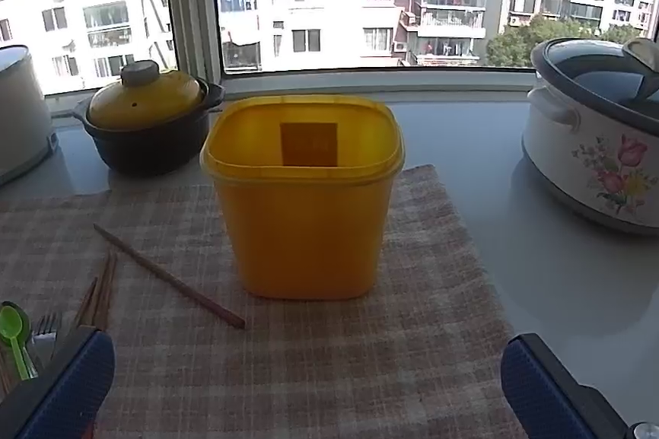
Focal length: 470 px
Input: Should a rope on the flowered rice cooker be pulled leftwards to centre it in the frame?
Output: yes
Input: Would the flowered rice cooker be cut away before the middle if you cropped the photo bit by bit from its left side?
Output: no
